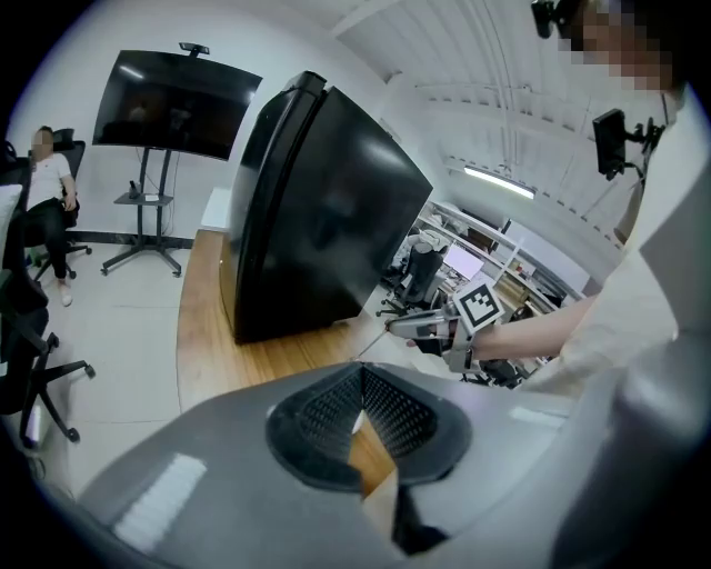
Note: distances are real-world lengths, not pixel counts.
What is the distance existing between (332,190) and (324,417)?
27.4cm

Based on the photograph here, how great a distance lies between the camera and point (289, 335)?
40.0cm

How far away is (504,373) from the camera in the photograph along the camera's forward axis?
1377 mm

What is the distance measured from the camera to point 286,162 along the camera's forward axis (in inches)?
7.02

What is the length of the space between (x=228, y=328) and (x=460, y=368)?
48.5 centimetres

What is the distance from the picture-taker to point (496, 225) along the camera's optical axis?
321.2cm

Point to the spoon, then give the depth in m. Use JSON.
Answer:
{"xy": [370, 345], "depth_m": 0.471}

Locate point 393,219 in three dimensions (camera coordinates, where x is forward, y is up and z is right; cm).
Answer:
(37.2, 14.7, 8.2)

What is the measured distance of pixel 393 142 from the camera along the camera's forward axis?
0.786 ft

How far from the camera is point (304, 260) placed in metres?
0.296

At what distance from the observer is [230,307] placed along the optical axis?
0.954ft

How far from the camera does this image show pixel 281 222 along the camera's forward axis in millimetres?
226

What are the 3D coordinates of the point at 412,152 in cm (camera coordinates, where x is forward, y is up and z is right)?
(212.1, 198.2, 82.9)

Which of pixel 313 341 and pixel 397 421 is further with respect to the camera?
pixel 313 341

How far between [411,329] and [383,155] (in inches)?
11.95

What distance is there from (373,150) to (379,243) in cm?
20.7

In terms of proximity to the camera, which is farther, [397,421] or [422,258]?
[422,258]

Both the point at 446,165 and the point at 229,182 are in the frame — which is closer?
the point at 229,182
